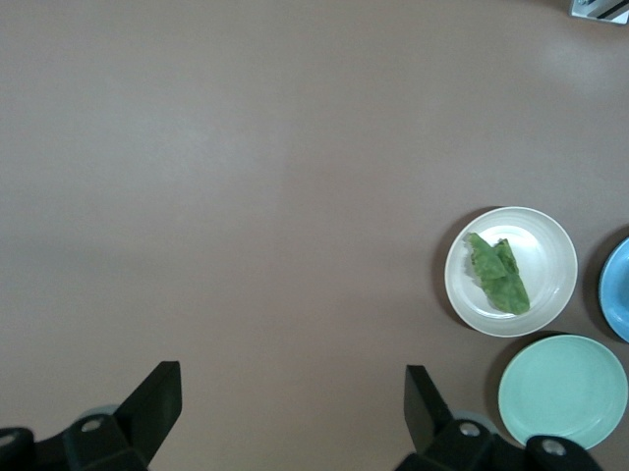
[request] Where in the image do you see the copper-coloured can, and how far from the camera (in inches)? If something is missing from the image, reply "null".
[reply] null
[request] Where in the image do you see a beige plate, and how far from the camera (in inches)? If something is missing from the image, reply "null".
[reply] (551, 235), 22.3 inches
